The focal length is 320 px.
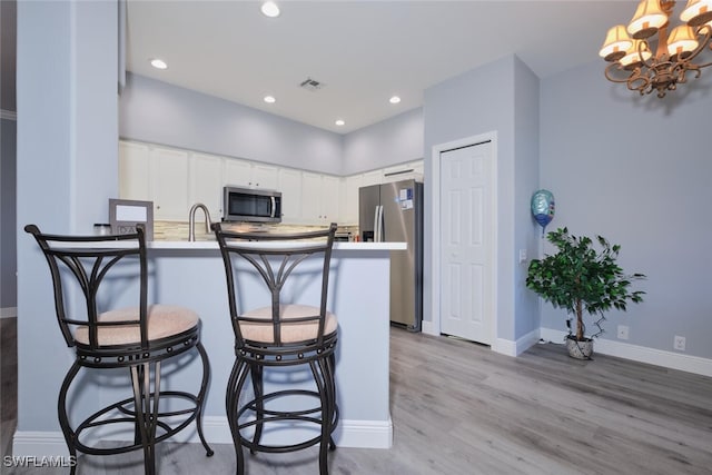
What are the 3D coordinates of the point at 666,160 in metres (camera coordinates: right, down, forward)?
(2.71, -0.67, 2.77)

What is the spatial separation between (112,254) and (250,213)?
3.23 metres

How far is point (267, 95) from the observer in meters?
4.10

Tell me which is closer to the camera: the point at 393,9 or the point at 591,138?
the point at 393,9

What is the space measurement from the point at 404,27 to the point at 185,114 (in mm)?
2813

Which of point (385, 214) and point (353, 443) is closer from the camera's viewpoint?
point (353, 443)

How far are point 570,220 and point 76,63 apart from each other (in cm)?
411

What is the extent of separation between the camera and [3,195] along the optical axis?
435 cm

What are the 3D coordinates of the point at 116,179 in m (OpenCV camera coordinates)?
(-1.40, -0.34, 1.86)

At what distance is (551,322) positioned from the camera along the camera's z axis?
341 centimetres

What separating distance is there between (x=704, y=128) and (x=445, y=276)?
8.13 ft

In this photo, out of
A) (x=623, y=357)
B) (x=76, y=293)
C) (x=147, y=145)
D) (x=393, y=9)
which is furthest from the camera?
(x=147, y=145)

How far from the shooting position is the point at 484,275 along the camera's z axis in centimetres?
328

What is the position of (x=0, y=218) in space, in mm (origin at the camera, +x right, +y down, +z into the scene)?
(-4787, -255, 4277)

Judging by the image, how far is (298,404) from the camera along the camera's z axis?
1.67m

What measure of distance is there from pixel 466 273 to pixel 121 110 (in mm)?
4160

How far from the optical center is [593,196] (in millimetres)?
3166

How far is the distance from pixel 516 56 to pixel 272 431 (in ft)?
12.1

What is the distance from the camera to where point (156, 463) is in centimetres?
154

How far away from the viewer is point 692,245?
8.71 ft

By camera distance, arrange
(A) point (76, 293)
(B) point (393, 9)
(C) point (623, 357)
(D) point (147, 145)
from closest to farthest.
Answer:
(A) point (76, 293)
(B) point (393, 9)
(C) point (623, 357)
(D) point (147, 145)

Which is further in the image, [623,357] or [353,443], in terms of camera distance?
[623,357]

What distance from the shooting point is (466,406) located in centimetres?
208
